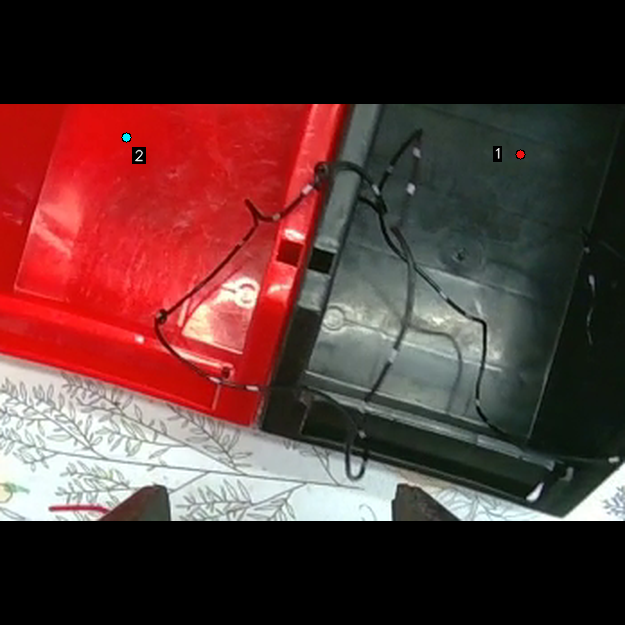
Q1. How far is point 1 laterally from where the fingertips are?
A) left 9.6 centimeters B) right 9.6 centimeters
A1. B

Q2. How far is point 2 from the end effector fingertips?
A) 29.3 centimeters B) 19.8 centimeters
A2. B

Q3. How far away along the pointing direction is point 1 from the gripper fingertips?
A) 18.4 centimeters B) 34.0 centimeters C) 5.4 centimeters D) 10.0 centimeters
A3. A

